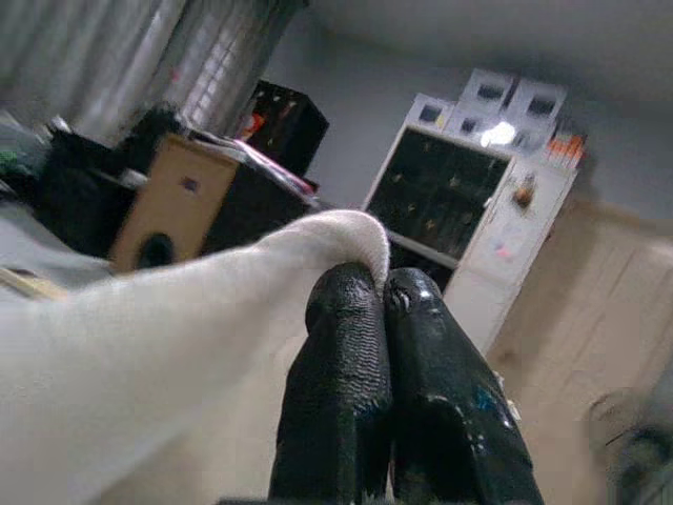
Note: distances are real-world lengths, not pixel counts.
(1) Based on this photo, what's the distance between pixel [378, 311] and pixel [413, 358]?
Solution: 1.2 centimeters
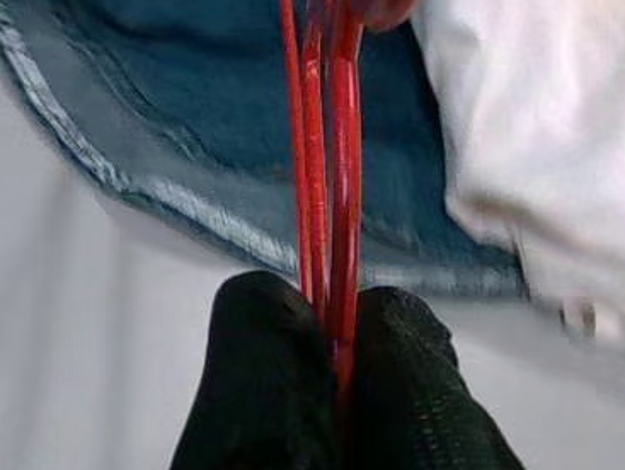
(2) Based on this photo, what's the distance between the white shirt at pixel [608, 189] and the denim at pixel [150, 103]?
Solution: 17.9 centimeters
